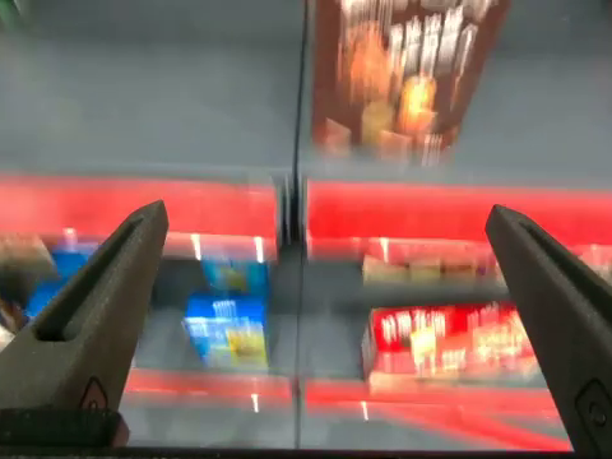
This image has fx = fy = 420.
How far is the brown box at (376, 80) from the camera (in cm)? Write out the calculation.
Physical size ~ 8.8 cm
Edge pixels: (315, 80), (477, 80)
Apparent size = 477 - 315 = 162 px
Depth = focal length * physical size / apparent size = 420 * 8.8 / 162 = 22.8 cm
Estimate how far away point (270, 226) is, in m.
0.272
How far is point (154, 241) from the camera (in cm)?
11.4
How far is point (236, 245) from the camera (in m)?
0.285
